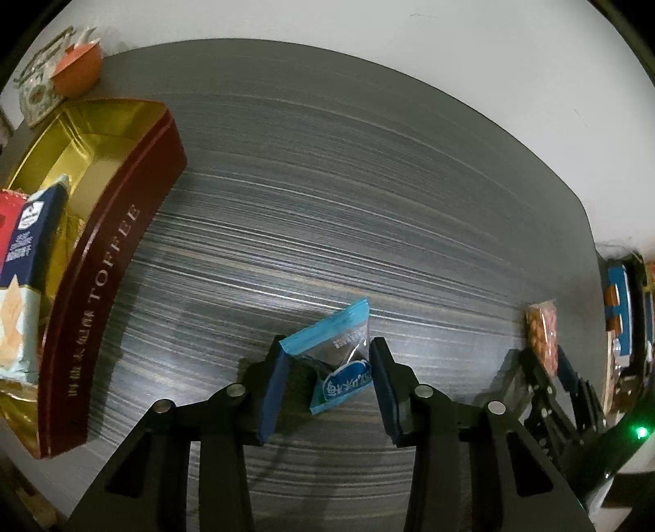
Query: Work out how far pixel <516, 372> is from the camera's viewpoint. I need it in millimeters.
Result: About 164 mm.
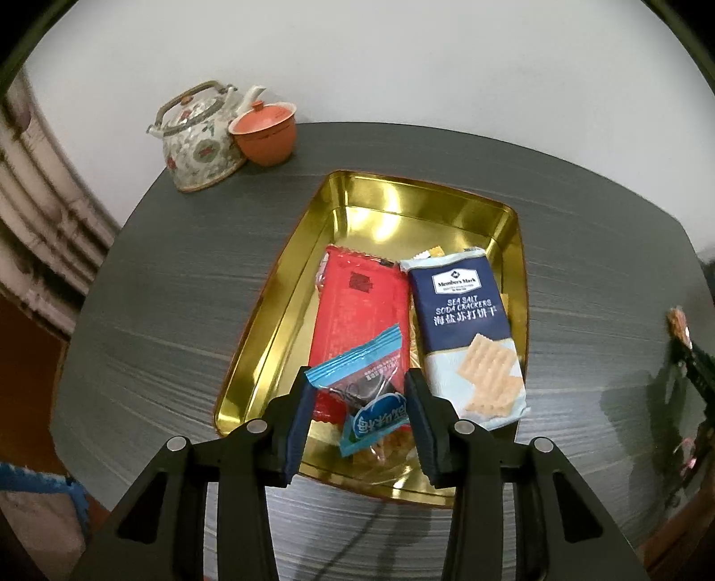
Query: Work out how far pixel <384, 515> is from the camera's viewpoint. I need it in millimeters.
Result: About 146 mm.
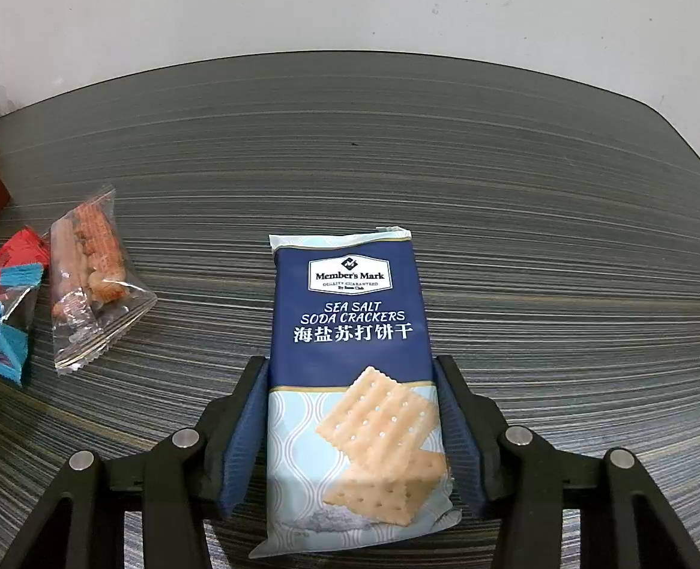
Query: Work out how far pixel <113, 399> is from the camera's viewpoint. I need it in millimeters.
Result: About 119 mm.
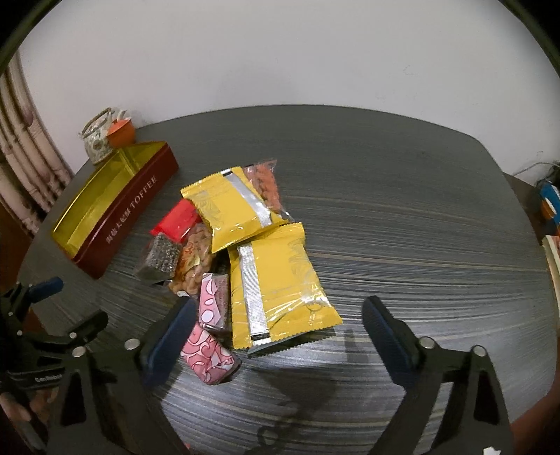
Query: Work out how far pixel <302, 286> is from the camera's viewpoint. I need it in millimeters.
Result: About 146 mm.
